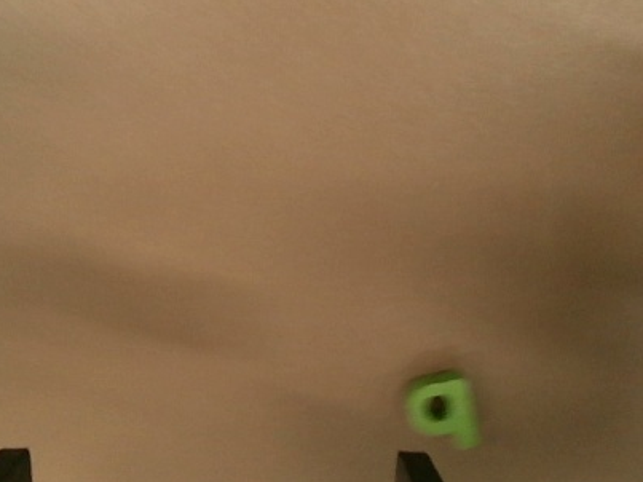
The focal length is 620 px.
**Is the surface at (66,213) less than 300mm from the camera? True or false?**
True

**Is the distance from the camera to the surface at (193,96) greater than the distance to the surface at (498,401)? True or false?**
False

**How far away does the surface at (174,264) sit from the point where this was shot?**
237mm

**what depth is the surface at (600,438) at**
269mm

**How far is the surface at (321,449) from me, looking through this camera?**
261mm

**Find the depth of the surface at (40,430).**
250mm

